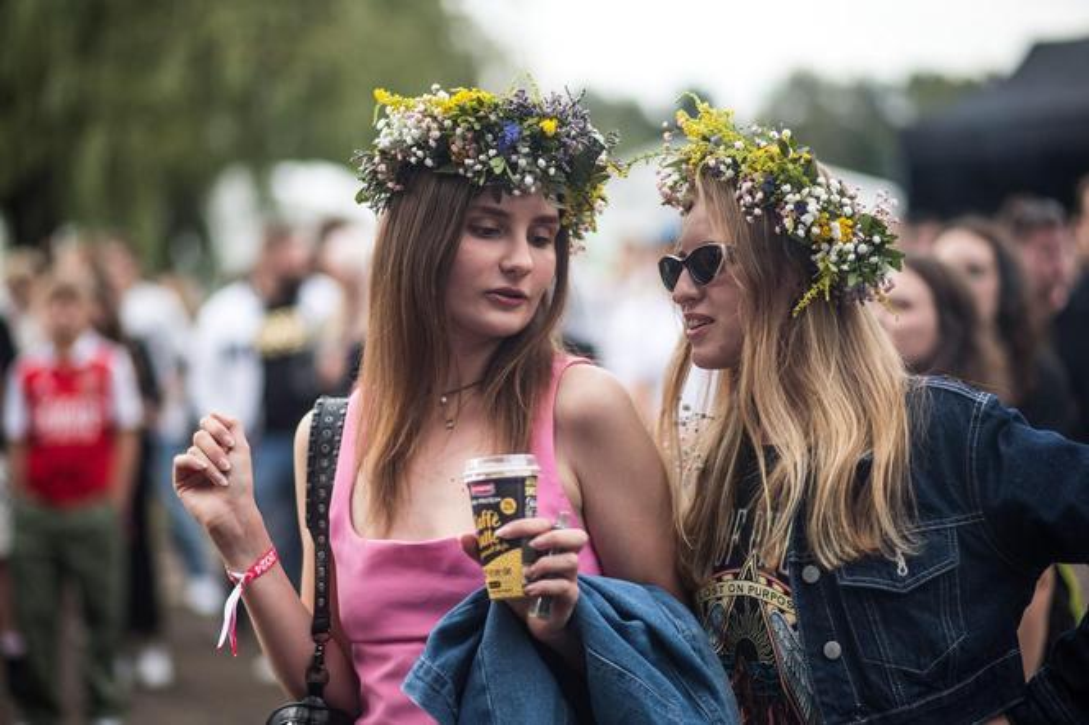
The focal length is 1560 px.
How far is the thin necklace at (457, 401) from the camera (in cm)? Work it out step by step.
Opposite edges: (477, 379), (448, 430)
True size: about 12.8 cm
Size in pixels = sqrt((477 - 448)^2 + (430 - 379)^2) = 59 px
Distance = focal length * true size / size in pixels = 1560 * 12.8 / 59 = 338.4 cm
